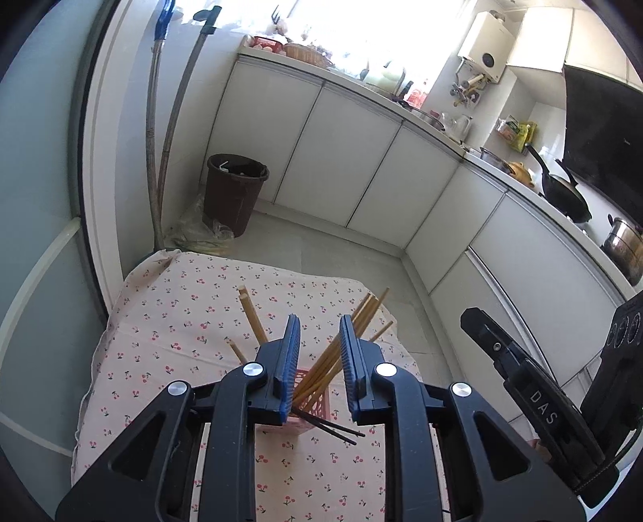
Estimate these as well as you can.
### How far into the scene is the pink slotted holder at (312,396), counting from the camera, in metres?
~0.286 metres

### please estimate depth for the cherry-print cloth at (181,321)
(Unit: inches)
~14.5 inches

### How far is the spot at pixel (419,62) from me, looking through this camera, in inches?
~47.6 inches

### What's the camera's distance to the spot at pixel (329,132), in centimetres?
~100.3 centimetres

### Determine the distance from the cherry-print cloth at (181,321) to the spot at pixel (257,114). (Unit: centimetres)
~93.1 centimetres

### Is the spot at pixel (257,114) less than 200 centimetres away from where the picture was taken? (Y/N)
Y

